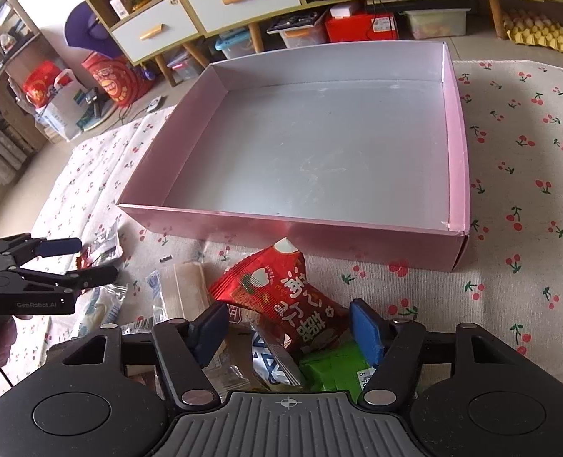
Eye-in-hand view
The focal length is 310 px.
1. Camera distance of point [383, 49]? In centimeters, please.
Maybe 24 centimeters.
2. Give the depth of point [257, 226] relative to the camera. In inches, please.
7 inches, roughly.
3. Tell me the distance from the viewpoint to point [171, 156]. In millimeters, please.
Close to 282 millimeters.
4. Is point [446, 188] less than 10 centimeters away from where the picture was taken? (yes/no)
no
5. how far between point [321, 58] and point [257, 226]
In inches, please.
~8 inches
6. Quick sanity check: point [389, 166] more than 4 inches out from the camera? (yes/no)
yes
